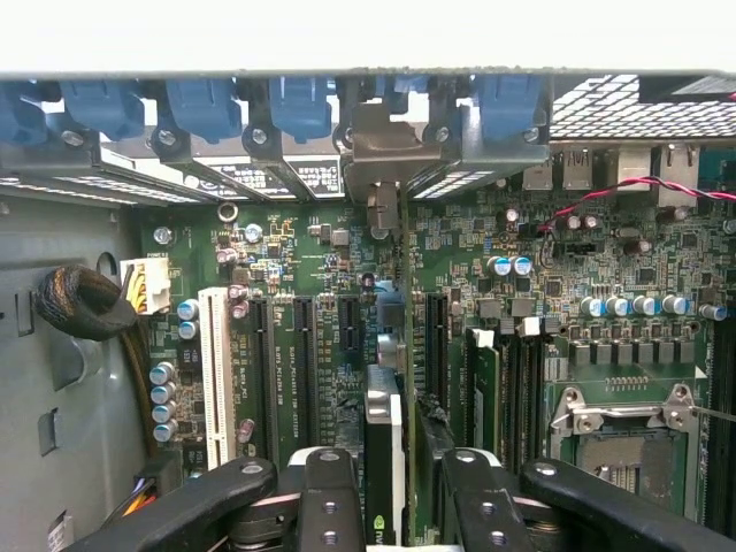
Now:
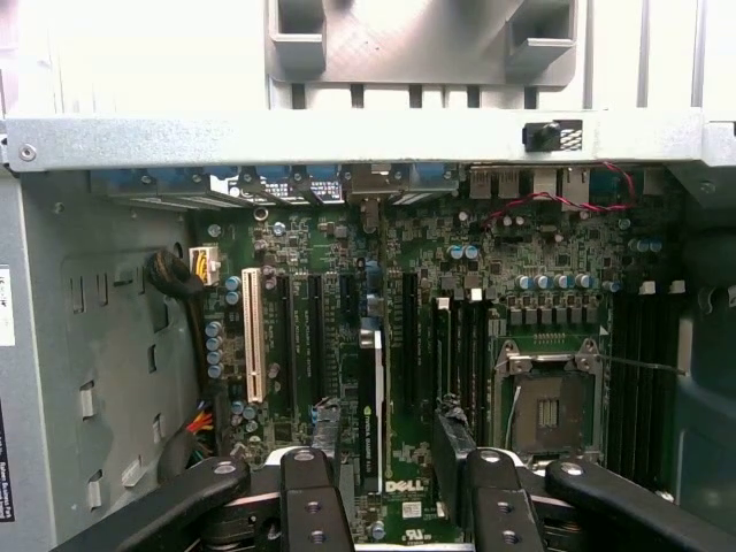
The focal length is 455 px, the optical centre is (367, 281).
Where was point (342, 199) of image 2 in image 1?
[341, 192]
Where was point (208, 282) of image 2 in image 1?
[149, 309]
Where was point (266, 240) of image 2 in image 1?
[235, 249]
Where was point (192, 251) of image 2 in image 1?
[125, 265]
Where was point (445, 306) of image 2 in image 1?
[488, 342]
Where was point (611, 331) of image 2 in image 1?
[710, 374]
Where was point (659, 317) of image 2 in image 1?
out of view
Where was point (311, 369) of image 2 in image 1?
[298, 427]
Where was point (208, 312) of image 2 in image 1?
[156, 349]
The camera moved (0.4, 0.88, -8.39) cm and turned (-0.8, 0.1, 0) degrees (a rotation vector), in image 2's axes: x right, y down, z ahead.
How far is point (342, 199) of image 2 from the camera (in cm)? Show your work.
In image 1: (341, 192)
Lens distortion: small
Without the rotation = (341, 192) rotated by (0.8, -0.1, 0) degrees = (340, 185)
Shift in y = 185 - 199 = -14 px
Pixels from centre = 185 - 281 = -96 px
Depth = (focal length * move down - pixels from centre * move ahead) / shift = (455 * 0.88 - (-96) * (-8.39)) / (-14) = (400.4 - 805.44) / (-14) = -405.04 / (-14) = 28.9 cm
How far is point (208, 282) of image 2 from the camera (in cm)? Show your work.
In image 1: (149, 309)
Lens distortion: small
Without the rotation = (149, 309) rotated by (0.8, -0.1, 0) degrees = (148, 303)
Shift in x = 148 - 208 = -60 px
Pixels from centre = 148 - 367 = -219 px
Depth = (focal length * move right - pixels from centre * move ahead) / shift = (455 * 0.4 - (-219) * (-8.39)) / (-60) = (182 - 1837.41) / (-60) = -1655.41 / (-60) = 27.6 cm
